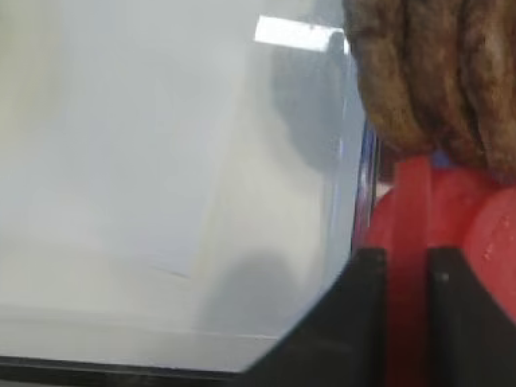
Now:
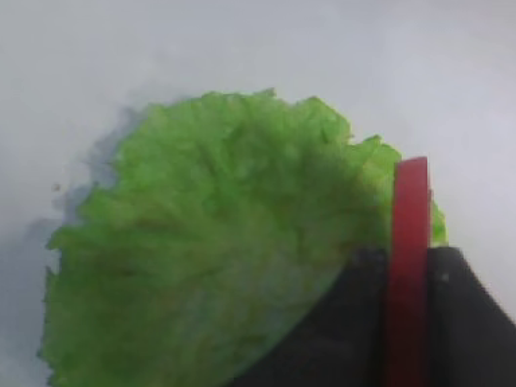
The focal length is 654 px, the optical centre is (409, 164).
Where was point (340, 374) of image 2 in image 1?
on the gripper
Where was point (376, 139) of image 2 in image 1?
out of view
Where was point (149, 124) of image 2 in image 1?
out of view
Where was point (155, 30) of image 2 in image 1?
out of view
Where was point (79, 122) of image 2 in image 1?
out of view
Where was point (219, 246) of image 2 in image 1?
out of view
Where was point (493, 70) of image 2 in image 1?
out of view
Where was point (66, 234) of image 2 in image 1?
out of view
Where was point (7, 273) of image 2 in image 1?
out of view
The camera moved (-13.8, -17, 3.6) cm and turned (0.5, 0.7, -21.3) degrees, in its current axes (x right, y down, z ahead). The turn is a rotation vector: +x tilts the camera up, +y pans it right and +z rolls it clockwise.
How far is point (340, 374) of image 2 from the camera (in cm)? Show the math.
In image 1: it moves with the camera, so can't triangulate
Estimated depth: about 7.5 cm
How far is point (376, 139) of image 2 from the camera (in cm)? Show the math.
In image 1: out of view, so can't triangulate
Estimated depth: about 20.0 cm
